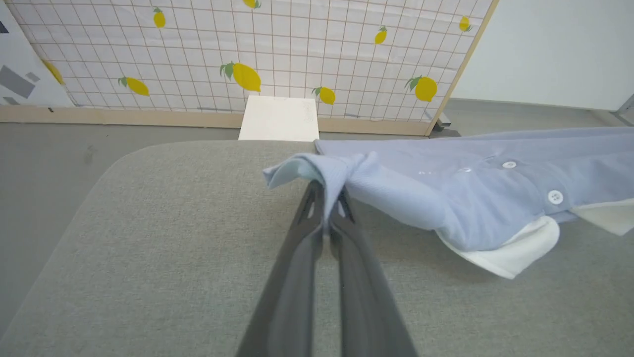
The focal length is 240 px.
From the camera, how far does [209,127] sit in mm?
856

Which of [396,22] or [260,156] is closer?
[260,156]

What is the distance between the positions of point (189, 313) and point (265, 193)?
0.126m

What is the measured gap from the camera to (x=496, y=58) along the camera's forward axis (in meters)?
0.916

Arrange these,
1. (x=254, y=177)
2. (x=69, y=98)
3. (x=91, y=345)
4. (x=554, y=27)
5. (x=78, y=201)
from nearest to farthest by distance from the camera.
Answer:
(x=91, y=345) < (x=254, y=177) < (x=78, y=201) < (x=69, y=98) < (x=554, y=27)

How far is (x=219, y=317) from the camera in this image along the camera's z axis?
184 mm

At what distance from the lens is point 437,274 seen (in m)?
0.216

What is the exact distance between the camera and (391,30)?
25.85 inches

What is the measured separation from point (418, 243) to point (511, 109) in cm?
122.2

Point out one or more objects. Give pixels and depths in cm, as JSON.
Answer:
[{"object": "grey floor", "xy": [50, 148], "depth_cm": 73.7}, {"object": "pale block", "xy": [280, 119], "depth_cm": 70.8}]

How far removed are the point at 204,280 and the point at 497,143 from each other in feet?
1.121

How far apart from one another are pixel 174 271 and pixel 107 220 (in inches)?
4.10

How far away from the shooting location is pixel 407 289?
0.205 m

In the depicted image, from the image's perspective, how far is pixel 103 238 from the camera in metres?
0.228

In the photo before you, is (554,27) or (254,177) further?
(554,27)

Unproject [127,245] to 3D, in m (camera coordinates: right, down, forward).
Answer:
(-0.176, 0.071, 0.223)

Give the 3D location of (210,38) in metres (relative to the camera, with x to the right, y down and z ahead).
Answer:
(-0.281, -0.352, 0.643)

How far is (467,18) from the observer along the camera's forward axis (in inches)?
25.21
